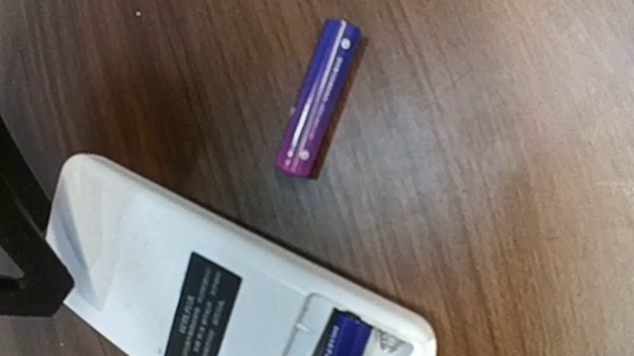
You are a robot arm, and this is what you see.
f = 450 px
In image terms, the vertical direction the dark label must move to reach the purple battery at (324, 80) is up.
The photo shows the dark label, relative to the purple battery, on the left.
